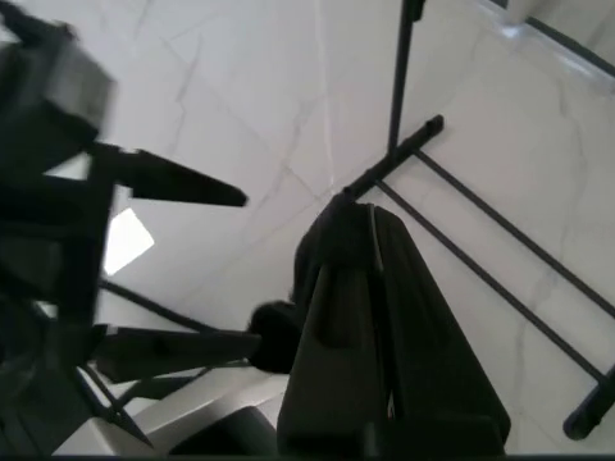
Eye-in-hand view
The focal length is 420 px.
Prompt: the depth at point (587, 205)?
Response: 40.5 inches

Prompt: Is distance camera to point (168, 73) smaller than 29 inches?
Response: No

Prompt: Find the real distance, not the image one, between point (130, 110) and point (587, 205).
Response: 52.6 inches

Prompt: With point (251, 252) as zero, what's the depth of point (130, 110)?
Response: 9.2 inches

Prompt: how far between point (238, 432) and point (251, 252)
Response: 19.0 inches

